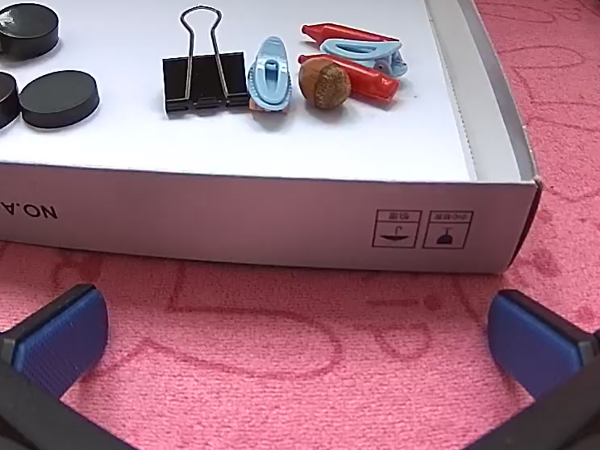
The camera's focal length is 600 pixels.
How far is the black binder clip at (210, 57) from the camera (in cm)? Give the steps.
True span ≈ 3.3 cm
Edges: (163, 60), (243, 55)
Span in the image = √((243 - 163)² + (60 - 55)²) = 80 px
Depth = focal length × true span / span in the image = 600 × 3.3 / 80 = 24.8 cm
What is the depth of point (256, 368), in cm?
14.8
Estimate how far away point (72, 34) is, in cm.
29.1
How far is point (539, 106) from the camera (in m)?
0.248
